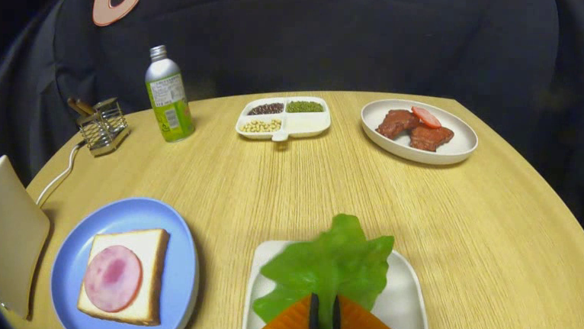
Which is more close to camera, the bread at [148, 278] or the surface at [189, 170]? Should be the bread at [148, 278].
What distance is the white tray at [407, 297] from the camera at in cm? The camera is 15.4 centimetres from the white tray at [407, 297].
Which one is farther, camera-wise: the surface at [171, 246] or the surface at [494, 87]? It would be the surface at [494, 87].
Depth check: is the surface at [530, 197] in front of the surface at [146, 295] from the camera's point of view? No.
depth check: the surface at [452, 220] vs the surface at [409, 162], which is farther My answer is the surface at [409, 162].
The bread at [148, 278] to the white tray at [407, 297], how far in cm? Close to 22.1 centimetres.
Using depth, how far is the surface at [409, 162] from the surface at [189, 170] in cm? My estimate is 32.3 centimetres.
